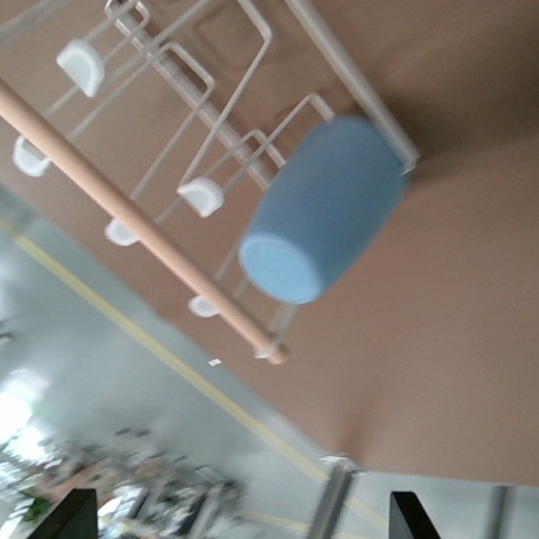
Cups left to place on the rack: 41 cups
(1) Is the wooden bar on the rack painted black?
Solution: No, the wooden bar is a light, natural wood colour.
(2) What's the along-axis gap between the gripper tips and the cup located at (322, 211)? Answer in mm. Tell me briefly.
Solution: Approximately 124 millimeters.
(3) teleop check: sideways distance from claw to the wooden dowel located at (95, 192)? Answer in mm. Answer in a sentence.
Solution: It's 89 millimeters left.
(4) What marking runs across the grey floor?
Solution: A yellow line
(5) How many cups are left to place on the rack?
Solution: There are 41 cups left to place on the rack.
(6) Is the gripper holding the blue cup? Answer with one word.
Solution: No
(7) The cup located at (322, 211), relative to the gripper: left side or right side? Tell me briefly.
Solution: Confirmed: right.
